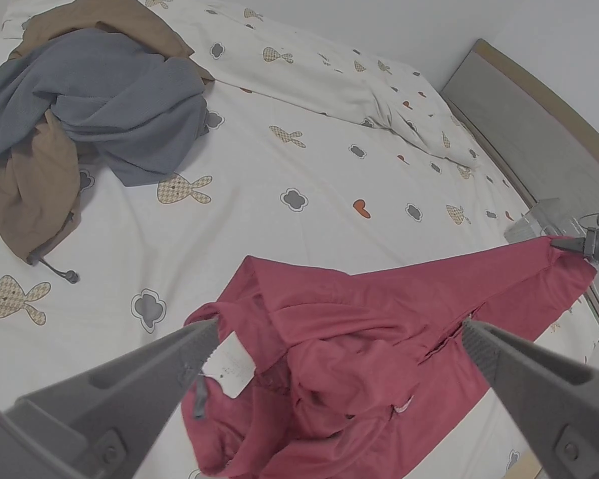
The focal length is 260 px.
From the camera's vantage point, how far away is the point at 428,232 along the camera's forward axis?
1.643 ft

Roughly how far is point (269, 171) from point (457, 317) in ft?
1.22

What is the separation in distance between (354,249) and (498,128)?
3.665ft

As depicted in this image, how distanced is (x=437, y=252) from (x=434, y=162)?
0.36 m

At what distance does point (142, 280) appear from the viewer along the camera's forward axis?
27.9cm

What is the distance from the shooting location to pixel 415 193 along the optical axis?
0.56 meters

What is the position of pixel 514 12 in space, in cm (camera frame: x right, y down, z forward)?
(114.4, -120.3, 77.0)

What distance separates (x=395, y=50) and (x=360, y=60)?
354mm

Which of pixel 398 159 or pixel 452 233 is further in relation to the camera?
pixel 398 159

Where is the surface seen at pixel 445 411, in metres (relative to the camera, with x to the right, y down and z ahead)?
(0.179, 0.232, 0.280)

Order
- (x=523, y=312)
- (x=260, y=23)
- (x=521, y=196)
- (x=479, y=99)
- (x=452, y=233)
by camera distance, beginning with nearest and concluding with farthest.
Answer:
(x=523, y=312)
(x=452, y=233)
(x=260, y=23)
(x=521, y=196)
(x=479, y=99)

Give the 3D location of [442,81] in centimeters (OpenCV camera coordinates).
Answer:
(80.7, -88.9, 117.0)

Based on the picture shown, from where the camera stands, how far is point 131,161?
323 mm

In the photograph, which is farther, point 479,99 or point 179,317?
point 479,99

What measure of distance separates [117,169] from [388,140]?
0.63 meters

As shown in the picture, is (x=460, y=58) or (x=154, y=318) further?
(x=460, y=58)

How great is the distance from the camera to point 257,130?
487 mm

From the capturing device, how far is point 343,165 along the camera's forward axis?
528 mm

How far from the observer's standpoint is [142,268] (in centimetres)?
28.7

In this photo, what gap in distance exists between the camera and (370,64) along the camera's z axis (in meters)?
0.86

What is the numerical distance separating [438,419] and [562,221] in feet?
2.51

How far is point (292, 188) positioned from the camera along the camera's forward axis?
0.44 meters

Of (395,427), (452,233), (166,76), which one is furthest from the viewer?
(452,233)
